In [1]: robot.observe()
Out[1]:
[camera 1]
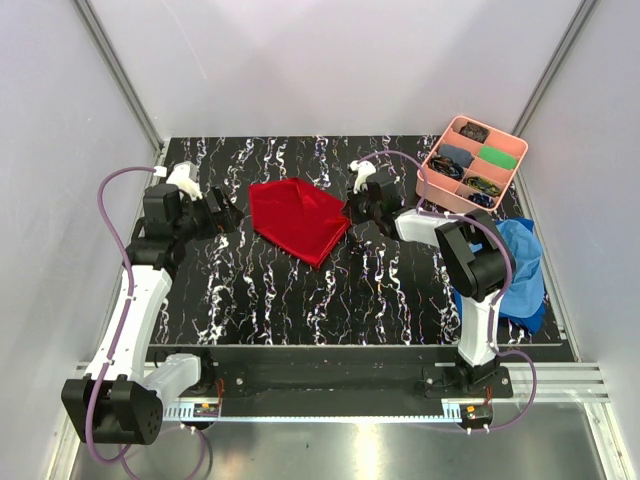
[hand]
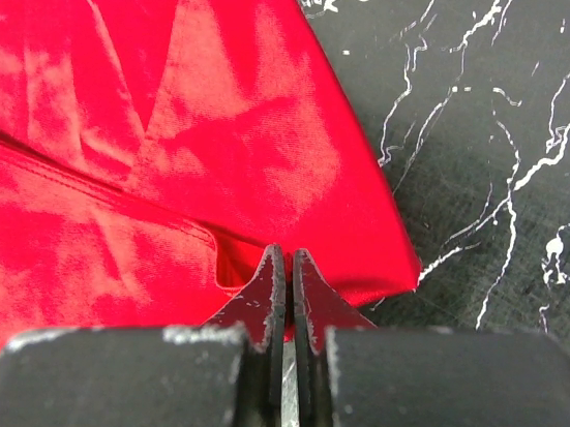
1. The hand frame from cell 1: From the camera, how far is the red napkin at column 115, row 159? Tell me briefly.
The red napkin at column 115, row 159 sits about 8.7 in away.
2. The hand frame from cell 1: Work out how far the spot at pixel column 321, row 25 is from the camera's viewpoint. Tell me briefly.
The spot at pixel column 321, row 25 sits about 7.9 in away.
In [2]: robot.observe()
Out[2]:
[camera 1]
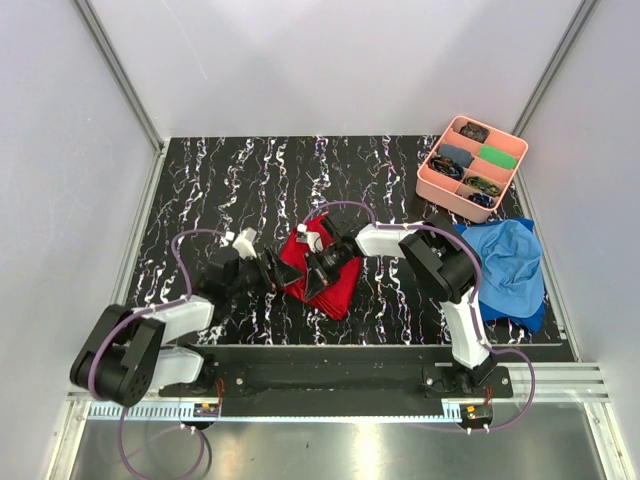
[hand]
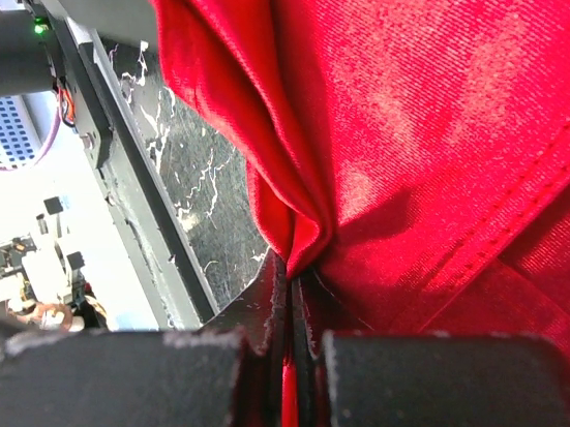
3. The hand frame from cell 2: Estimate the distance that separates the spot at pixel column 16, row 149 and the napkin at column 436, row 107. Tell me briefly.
approx 27.1 in
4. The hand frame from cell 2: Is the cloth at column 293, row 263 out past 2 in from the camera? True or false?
True.
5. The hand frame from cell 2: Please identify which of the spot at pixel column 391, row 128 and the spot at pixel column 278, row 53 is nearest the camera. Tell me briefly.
Pretty sure it's the spot at pixel column 391, row 128.
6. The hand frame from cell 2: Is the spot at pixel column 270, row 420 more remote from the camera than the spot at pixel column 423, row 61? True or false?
False.
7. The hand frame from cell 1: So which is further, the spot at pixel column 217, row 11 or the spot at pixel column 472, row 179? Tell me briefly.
That would be the spot at pixel column 217, row 11.
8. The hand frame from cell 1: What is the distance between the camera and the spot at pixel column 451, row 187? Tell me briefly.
It's roughly 6.9 in from the lens.
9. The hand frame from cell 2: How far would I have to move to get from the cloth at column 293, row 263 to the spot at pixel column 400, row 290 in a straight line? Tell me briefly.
Somewhere around 1.3 in.
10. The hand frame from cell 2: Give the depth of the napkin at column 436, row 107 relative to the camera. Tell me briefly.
I'd estimate 3.4 in.
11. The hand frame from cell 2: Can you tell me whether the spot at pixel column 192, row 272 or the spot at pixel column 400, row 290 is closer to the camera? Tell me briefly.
I'd say the spot at pixel column 400, row 290.
